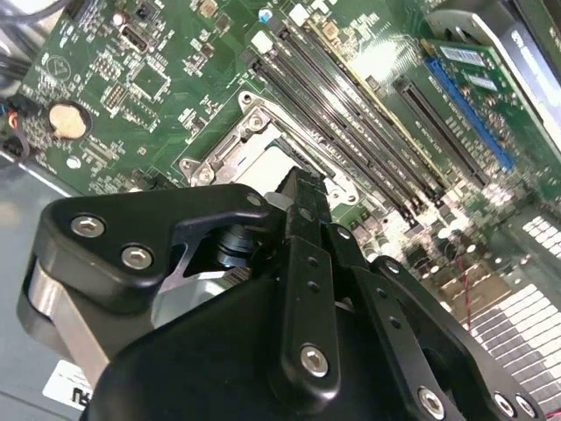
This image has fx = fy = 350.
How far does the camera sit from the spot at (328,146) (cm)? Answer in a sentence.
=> Looking through the camera, the spot at (328,146) is about 21.6 centimetres away.
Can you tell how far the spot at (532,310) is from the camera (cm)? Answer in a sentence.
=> In camera coordinates, the spot at (532,310) has a depth of 22.0 centimetres.
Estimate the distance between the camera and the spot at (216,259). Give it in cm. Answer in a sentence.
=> The distance between the lens and the spot at (216,259) is 11.1 centimetres.
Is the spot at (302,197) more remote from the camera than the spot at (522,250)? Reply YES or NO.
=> NO
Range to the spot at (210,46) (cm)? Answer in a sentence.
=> The z-distance from the camera to the spot at (210,46) is 18.7 centimetres.
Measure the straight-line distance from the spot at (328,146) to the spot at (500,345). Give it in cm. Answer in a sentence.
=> The direct distance between the spot at (328,146) and the spot at (500,345) works out to 17.0 centimetres.
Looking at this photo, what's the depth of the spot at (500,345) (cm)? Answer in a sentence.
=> From where the picture was taken, the spot at (500,345) is about 22.2 centimetres away.
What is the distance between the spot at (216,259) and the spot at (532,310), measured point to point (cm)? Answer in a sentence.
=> The straight-line distance between the spot at (216,259) and the spot at (532,310) is 21.8 centimetres.
